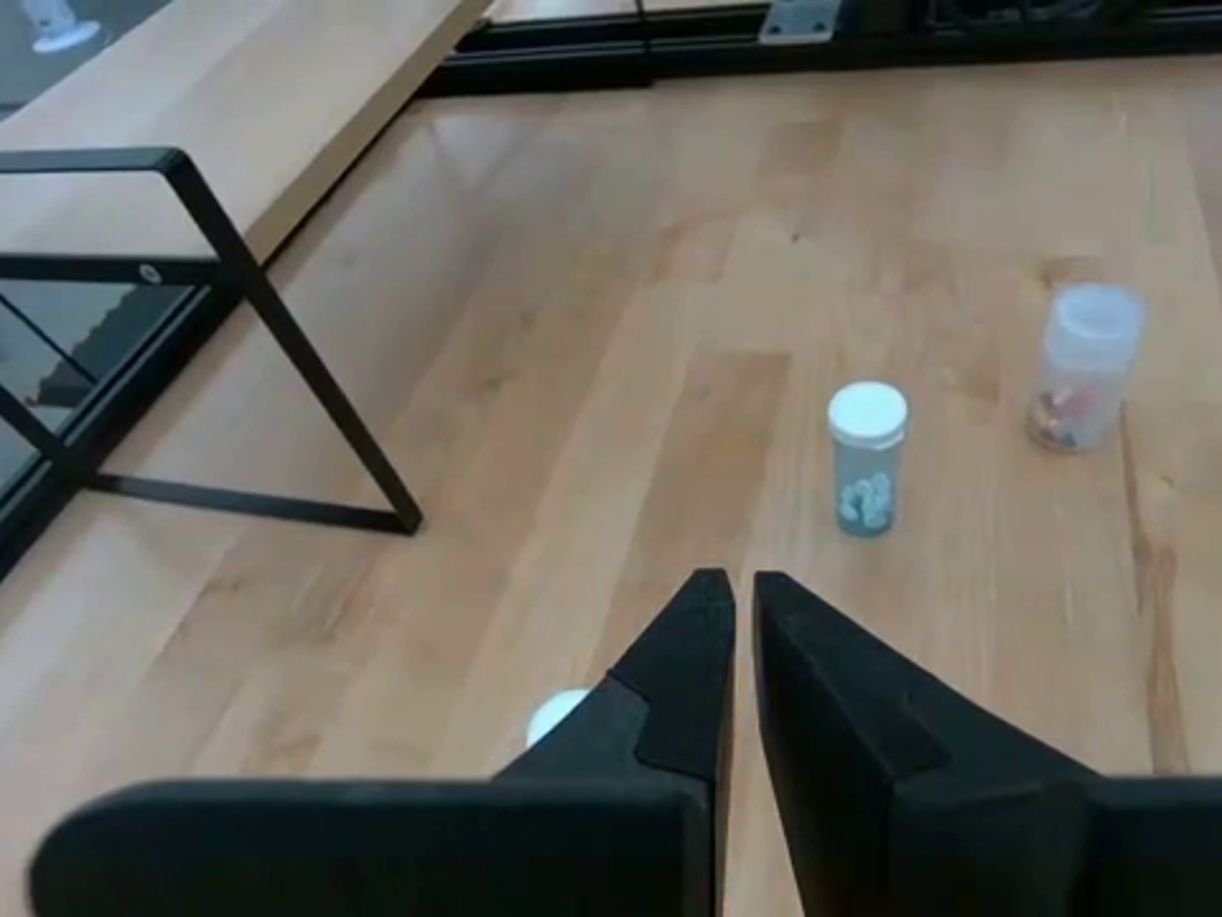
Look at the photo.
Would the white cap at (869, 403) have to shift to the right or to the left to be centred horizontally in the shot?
left

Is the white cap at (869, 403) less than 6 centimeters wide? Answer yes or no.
yes

